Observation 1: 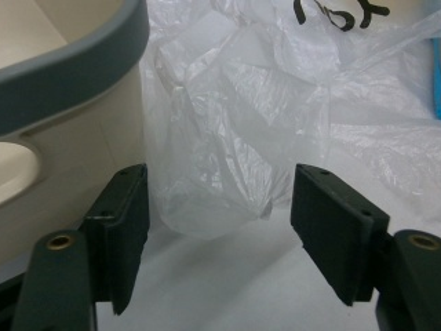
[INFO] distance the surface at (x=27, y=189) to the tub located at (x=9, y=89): 4 centimetres
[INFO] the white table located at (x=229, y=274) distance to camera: 13 centimetres
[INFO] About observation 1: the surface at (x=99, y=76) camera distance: 8 centimetres
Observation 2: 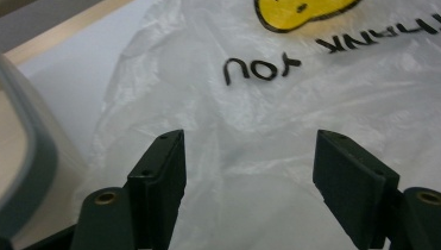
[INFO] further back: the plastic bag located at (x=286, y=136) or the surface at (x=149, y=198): the plastic bag located at (x=286, y=136)
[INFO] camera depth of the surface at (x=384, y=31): 25 centimetres
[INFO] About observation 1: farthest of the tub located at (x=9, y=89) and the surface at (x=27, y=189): the surface at (x=27, y=189)
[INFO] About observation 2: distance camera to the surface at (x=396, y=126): 19 centimetres
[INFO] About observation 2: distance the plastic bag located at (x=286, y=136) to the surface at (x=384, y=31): 16 centimetres
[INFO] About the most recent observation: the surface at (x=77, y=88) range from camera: 28 centimetres
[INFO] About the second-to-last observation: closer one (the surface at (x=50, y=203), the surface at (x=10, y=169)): the surface at (x=50, y=203)
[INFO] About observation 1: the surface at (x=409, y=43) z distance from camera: 23 centimetres
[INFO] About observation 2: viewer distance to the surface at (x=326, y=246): 15 centimetres
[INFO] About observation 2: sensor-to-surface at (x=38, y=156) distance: 11 centimetres
